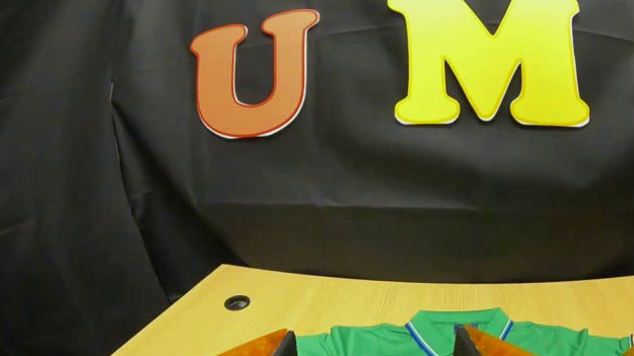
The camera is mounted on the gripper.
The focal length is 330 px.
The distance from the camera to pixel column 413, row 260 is 556 mm.
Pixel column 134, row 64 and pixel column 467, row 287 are 891 mm apart.
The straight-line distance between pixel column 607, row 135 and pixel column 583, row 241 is 227 mm.
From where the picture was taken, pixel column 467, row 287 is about 500 mm away.
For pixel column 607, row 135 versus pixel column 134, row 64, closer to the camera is pixel column 607, row 135.
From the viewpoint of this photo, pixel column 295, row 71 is 558 mm away.
